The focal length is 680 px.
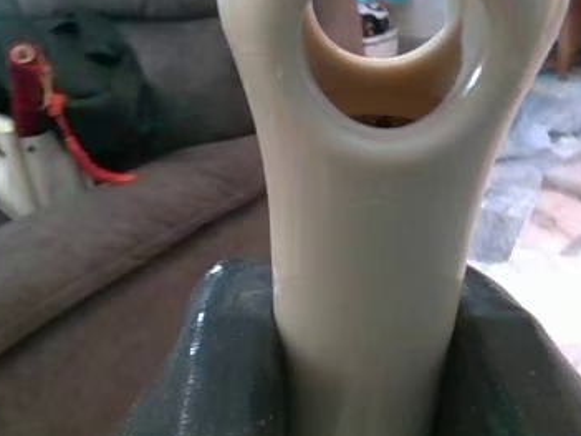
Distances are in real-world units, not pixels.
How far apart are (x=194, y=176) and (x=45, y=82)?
0.218 meters

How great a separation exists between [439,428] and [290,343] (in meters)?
0.023

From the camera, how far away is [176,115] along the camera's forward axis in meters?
0.971

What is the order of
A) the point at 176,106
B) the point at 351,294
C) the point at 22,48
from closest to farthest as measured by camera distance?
the point at 351,294
the point at 22,48
the point at 176,106

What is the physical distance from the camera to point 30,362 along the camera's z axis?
802mm

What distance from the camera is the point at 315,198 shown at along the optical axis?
0.063m

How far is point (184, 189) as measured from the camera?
0.893 meters

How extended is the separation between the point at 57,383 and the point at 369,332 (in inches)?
32.76

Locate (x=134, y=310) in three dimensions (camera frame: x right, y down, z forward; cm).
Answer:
(-20.0, 12.0, 86.1)

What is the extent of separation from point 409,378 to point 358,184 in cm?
2.6

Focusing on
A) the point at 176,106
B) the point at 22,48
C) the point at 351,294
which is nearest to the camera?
the point at 351,294

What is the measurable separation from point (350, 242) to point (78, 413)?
86.2 centimetres

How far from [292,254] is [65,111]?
2.930 feet

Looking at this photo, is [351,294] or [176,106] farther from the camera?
[176,106]

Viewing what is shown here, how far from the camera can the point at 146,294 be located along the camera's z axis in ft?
2.845

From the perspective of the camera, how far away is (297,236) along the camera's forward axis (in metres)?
0.066

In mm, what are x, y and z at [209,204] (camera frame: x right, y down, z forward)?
(-108, -17, 900)

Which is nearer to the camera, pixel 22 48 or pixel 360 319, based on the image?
pixel 360 319

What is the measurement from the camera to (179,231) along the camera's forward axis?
0.875m

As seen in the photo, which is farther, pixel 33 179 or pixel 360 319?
pixel 33 179

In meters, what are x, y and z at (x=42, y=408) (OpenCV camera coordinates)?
(-0.304, 0.234, 0.817)

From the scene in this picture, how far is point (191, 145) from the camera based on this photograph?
98.5cm

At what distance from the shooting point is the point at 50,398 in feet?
2.691
